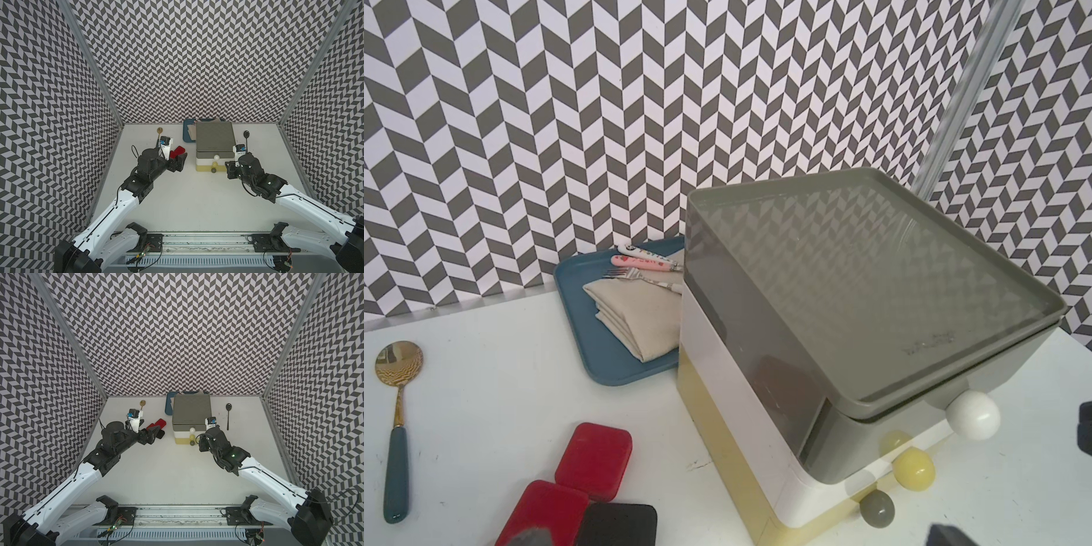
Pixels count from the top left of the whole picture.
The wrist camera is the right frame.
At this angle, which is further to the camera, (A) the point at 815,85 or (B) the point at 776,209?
(A) the point at 815,85

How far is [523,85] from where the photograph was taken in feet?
1.344

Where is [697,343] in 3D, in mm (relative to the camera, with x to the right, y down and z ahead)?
(-27, 60, 343)

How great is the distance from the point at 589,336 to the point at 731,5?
0.396m

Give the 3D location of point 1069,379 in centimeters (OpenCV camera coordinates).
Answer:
(46.5, 13.7, 54.1)

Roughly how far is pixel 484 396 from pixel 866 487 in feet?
1.234

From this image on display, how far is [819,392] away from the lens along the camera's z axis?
0.657 ft

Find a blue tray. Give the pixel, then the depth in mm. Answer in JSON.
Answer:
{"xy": [586, 316], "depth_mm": 479}

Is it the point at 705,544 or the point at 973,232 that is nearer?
the point at 705,544

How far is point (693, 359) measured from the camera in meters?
0.360

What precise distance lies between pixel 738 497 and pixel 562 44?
44.6cm

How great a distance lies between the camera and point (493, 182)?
441 millimetres

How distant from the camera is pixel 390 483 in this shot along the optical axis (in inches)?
12.06

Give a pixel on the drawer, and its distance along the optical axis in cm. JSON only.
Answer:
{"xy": [853, 304], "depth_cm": 24.9}

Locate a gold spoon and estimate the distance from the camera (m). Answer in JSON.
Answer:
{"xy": [397, 402], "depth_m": 0.367}

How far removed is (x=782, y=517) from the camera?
26.9cm

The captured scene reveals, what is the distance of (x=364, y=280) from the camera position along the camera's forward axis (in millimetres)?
423

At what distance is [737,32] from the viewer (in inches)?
19.61

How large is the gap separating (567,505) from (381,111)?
372 millimetres

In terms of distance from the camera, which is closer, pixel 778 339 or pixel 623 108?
pixel 778 339
